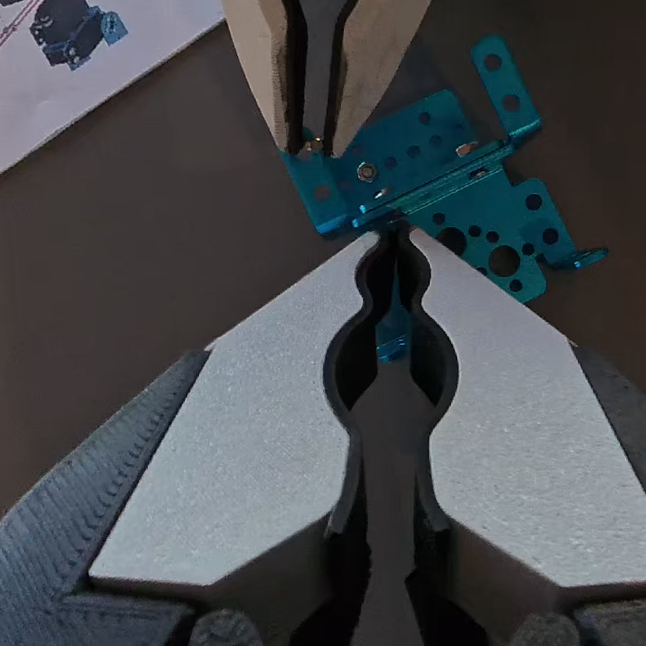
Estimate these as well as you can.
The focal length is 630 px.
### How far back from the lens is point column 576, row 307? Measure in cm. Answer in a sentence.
From where the picture was taken, point column 576, row 307 is about 15.8 cm away.

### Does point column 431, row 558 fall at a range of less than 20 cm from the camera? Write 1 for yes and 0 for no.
1

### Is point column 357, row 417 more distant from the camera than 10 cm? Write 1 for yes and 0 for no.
1

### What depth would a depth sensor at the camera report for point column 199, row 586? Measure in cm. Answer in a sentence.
Point column 199, row 586 sits 6.8 cm from the camera.

